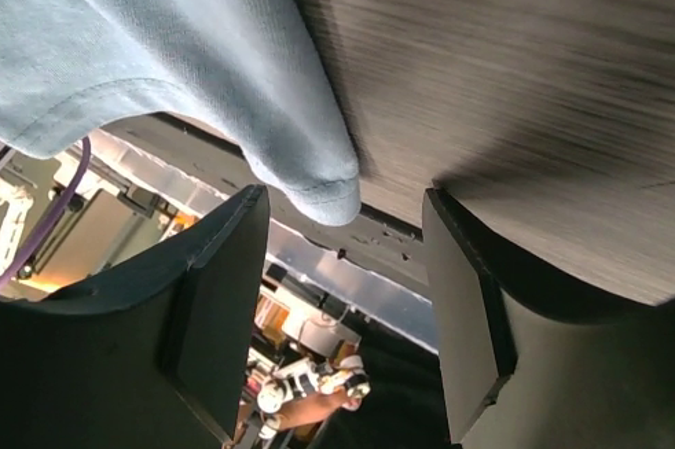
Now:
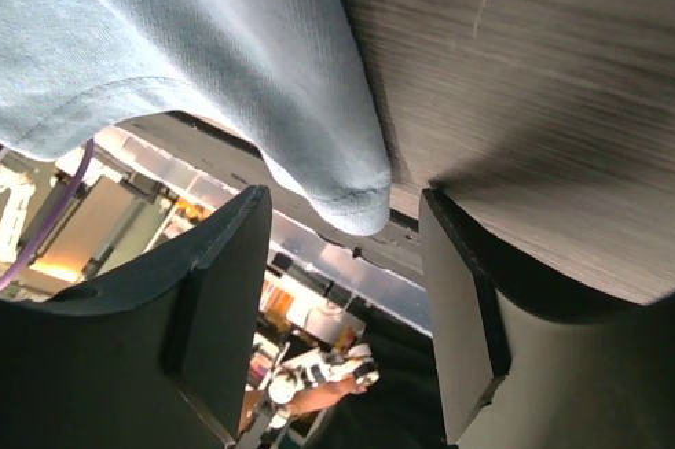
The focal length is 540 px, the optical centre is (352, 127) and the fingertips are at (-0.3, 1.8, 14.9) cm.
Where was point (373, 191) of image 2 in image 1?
[342, 181]
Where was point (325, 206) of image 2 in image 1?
[297, 196]
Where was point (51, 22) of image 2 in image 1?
[47, 26]
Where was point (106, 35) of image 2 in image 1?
[97, 38]
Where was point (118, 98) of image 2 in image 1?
[109, 98]
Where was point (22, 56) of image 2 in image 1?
[20, 57]
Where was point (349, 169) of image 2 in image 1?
[318, 160]
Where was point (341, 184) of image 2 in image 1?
[312, 174]
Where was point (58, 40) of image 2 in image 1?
[53, 42]
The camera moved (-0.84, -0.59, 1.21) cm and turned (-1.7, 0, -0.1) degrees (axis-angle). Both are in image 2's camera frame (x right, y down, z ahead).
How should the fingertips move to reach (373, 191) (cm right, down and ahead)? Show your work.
Match in image 1: (342, 181)
Lens distortion: small
With the camera's turn undone = (342, 181) rotated by (1.7, 0, 0.1) degrees = (342, 165)
Disparity in x = 342 − 373 = -31 px
Pixels from centre = 342 − 352 = -10 px
Depth = (focal length × move right − pixels from centre × move ahead) ÷ disparity = (540 × (-0.84) − (-10) × 1.21) ÷ (-31) = (-453.6 − (-12.1)) ÷ (-31) = -441.5 ÷ (-31) = 14.2 cm
Right of the camera = (x − centre x) × depth ÷ focal length = (373 − 352) × 14.2 ÷ 540 = 0.6 cm
Down from the camera = (y − centre y) × depth ÷ focal length = (191 − 127) × 14.2 ÷ 540 = 1.7 cm
From the fingertips = (right, down, depth) − fingertips = (0.6, 1.7, 14.2) − (-0.3, 1.8, 14.9) = (0.9, -0.1, -0.7) cm
Between the fingers? yes
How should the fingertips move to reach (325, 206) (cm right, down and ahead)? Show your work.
Match in image 1: (297, 196)
Lens distortion: small
With the camera's turn undone = (297, 196) rotated by (1.7, 0, 0.1) degrees = (297, 180)
Disparity in x = 297 − 325 = -28 px
Pixels from centre = 297 − 352 = -55 px
Depth = (focal length × move right − pixels from centre × move ahead) ÷ disparity = (540 × (-0.84) − (-55) × 1.21) ÷ (-28) = (-453.6 − (-66.55)) ÷ (-28) = -387.05 ÷ (-28) = 13.8 cm
Right of the camera = (x − centre x) × depth ÷ focal length = (325 − 352) × 13.8 ÷ 540 = -0.7 cm
Down from the camera = (y − centre y) × depth ÷ focal length = (206 − 127) × 13.8 ÷ 540 = 2.0 cm
From the fingertips = (right, down, depth) − fingertips = (-0.7, 2.0, 13.8) − (-0.3, 1.8, 14.9) = (-0.4, 0.2, -1.1) cm
Between the fingers? yes
